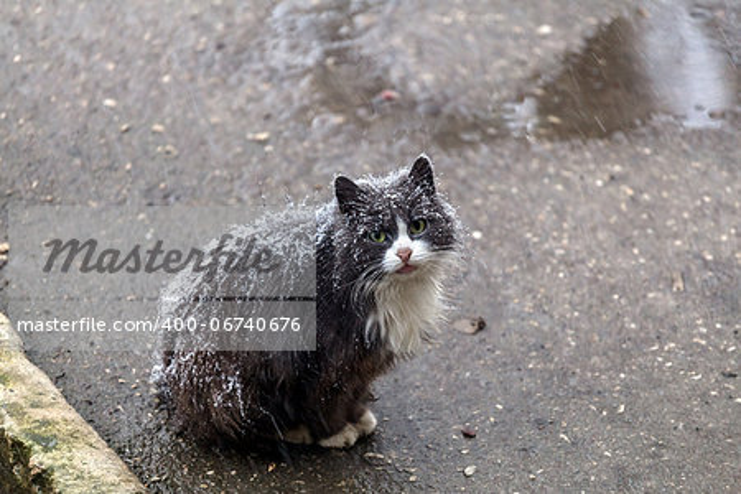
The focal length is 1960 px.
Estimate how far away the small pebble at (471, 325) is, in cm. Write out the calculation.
Opposite edges: (453, 327), (486, 323)
Real size: about 17.0 cm
Apparent size = sqrt((486 - 453)^2 + (327 - 323)^2) = 33 px
Distance = focal length * real size / apparent size = 1960 * 17.0 / 33 = 1009.7 cm
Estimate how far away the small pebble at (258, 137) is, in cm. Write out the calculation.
Opposite edges: (246, 138), (270, 135)
Real size: about 15.2 cm
Apparent size = sqrt((270 - 246)^2 + (138 - 135)^2) = 24 px
Distance = focal length * real size / apparent size = 1960 * 15.2 / 24 = 1241.3 cm
